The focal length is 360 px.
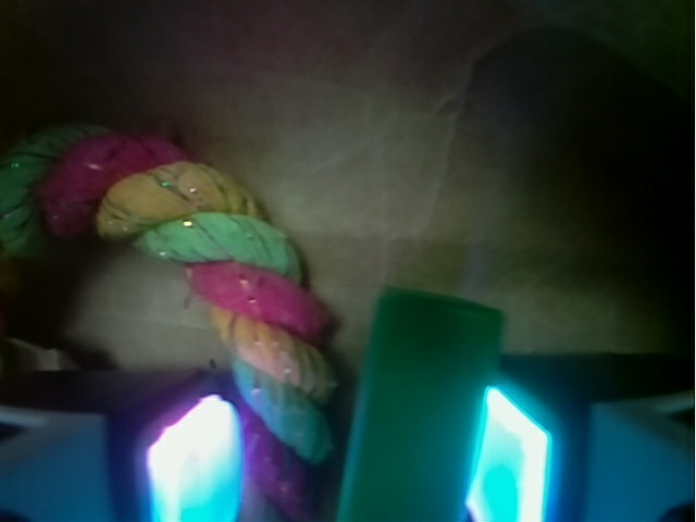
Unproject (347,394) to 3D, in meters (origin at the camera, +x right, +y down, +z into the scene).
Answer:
(0.003, 0.025, 0.071)

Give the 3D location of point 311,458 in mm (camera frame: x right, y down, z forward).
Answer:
(-3, 33, 60)

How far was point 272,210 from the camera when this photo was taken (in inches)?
2.66

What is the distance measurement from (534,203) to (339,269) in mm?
39

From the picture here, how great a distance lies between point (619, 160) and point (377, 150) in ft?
0.15

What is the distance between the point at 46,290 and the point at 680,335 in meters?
0.13

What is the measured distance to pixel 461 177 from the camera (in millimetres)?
65

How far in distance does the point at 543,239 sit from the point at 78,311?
0.10 m

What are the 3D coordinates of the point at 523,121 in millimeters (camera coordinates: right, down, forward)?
(36, -27, 65)

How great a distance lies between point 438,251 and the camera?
6.8 cm

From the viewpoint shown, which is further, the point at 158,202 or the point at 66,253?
the point at 66,253

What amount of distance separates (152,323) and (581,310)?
8.7 centimetres

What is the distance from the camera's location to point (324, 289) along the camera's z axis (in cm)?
7.0

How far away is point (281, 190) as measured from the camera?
6.7 cm

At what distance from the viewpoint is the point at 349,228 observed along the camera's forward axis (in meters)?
0.07

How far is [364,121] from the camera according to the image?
6.6cm

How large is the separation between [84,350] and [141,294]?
0.060 ft

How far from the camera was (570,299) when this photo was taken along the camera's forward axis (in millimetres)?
67

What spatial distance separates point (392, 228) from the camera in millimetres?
68
